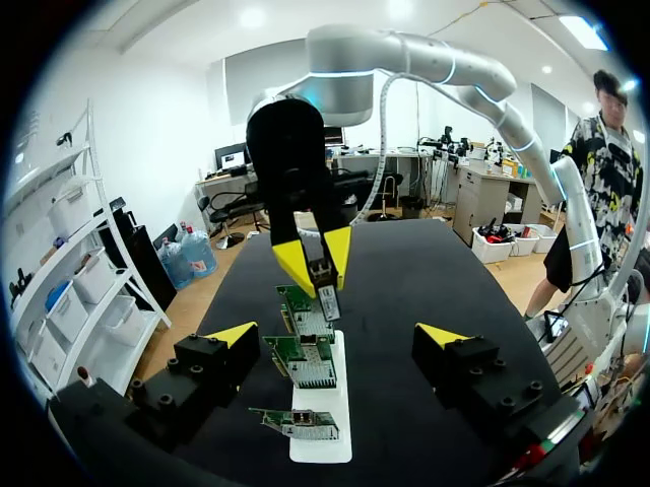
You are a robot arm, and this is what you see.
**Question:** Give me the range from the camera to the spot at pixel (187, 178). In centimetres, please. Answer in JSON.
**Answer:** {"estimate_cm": 212.2}

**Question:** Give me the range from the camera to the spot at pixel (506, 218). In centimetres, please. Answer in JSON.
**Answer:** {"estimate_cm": 170.0}

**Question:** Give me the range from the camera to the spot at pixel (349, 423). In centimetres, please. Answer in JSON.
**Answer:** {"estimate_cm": 21.8}

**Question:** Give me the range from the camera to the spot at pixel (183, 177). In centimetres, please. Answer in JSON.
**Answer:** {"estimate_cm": 203.9}

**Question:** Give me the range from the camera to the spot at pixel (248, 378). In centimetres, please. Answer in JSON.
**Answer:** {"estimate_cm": 28.2}

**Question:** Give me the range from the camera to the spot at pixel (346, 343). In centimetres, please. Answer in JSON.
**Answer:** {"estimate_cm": 34.1}

